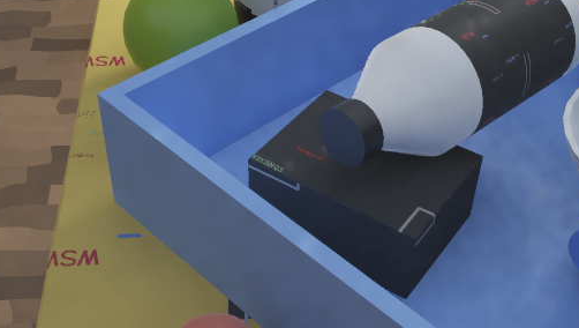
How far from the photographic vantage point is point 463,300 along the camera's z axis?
1.455 ft

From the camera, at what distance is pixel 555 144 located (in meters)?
0.539

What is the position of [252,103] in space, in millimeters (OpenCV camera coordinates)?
(-22, -36, 527)

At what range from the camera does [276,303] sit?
0.410 m

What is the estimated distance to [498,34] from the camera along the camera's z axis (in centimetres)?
43.9

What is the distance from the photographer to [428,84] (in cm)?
41.4

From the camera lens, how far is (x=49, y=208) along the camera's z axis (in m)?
1.377

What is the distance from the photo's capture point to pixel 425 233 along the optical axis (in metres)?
0.423

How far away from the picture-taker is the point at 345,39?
56.3 cm

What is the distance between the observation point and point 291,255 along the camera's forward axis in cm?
37.9
